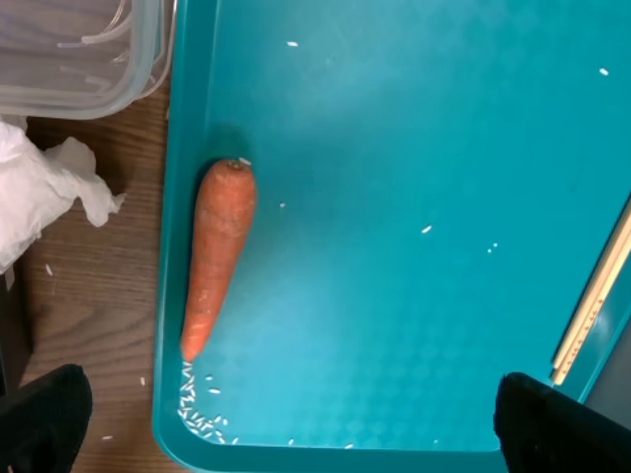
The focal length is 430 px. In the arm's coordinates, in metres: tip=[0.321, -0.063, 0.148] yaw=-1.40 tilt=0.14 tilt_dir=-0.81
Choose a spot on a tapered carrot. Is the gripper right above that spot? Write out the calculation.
Tapered carrot: pixel (228, 197)
Going straight down, the gripper lands at: (260, 196)
Gap right in the image: about -0.017 m
Gap up in the image: about 0.008 m
Image right, in the arm's axes = (cos(yaw), sin(yaw)) = (cos(-1.40), sin(-1.40)) = (0.170, -0.985)
Image up, in the arm's axes = (-sin(yaw), cos(yaw)) = (0.985, 0.170)
Move = gap right * image right + gap up * image up = -0.017 * (0.170, -0.985) + 0.008 * (0.985, 0.170) = (0.005, 0.018) m
New position = tip + move = (0.321, -0.063) + (0.005, 0.018) = (0.326, -0.045) m
Length of the move = sqrt(0.005^2 + 0.018^2) = 0.019 m
Lined up (within 0.02 m)? 0.019 < 0.02, so yes
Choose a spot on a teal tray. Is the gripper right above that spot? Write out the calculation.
Teal tray: pixel (443, 124)
Going straight down, the gripper lands at: (260, 196)
Gap right in the image: about 0.099 m
Gap up in the image: about 0.039 m
Image right, in the arm's axes = (cos(yaw), sin(yaw)) = (cos(-1.40), sin(-1.40)) = (0.170, -0.985)
Image up, in the arm's axes = (-sin(yaw), cos(yaw)) = (0.985, 0.170)
Move = gap right * image right + gap up * image up = 0.099 * (0.170, -0.985) + 0.039 * (0.985, 0.170) = (0.055, -0.091) m
New position = tip + move = (0.321, -0.063) + (0.055, -0.091) = (0.376, -0.154) m
Length of the move = sqrt(0.055^2 + (-0.091)^2) = 0.106 m
Lined up (within 0.02 m)? 0.106 >= 0.02, so no
